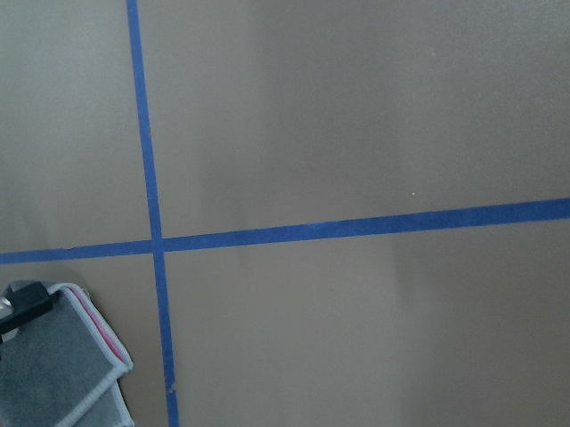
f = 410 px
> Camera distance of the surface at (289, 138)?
Around 26.2 centimetres.
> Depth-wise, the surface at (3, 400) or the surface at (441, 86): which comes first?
The surface at (441, 86).
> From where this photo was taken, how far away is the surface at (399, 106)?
Around 23.4 centimetres.
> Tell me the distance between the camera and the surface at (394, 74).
Around 23.5 centimetres.
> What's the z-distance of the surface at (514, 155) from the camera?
Around 21.1 centimetres.
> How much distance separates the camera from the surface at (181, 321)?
Around 30.0 centimetres.
